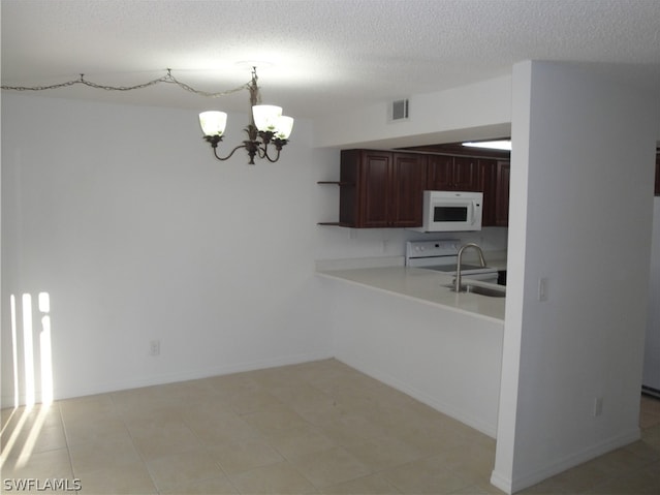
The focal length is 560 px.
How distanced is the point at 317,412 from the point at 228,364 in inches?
45.9

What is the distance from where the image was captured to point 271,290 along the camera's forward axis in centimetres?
504

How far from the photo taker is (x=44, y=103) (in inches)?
158

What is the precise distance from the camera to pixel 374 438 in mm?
3647

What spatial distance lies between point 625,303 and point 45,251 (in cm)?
398

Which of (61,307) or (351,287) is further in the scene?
(351,287)

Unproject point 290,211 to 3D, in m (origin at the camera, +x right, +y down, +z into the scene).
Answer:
(-0.36, -0.33, 5.05)

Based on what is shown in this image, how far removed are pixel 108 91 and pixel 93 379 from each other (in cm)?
219

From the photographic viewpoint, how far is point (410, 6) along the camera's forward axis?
6.57 ft

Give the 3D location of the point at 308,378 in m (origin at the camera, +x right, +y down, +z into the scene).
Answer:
(-0.19, 1.13, 4.81)

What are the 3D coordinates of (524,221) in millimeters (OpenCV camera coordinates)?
(1011, -134, 2897)

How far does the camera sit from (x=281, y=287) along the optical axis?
5.09 meters

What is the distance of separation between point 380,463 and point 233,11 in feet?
8.45

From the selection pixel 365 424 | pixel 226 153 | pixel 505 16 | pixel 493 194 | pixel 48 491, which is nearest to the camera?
pixel 505 16

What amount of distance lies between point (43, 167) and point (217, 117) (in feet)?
6.85

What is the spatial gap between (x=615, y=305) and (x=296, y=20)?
257 cm

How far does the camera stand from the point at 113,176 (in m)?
4.27

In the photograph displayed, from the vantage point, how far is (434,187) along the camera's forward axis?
17.4 ft

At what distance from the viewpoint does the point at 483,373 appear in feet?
12.7

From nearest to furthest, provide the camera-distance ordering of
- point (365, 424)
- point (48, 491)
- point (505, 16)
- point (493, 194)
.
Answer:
point (505, 16), point (48, 491), point (365, 424), point (493, 194)

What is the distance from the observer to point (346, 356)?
17.3 feet

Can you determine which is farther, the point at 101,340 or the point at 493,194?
the point at 493,194

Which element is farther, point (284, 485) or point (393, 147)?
point (393, 147)
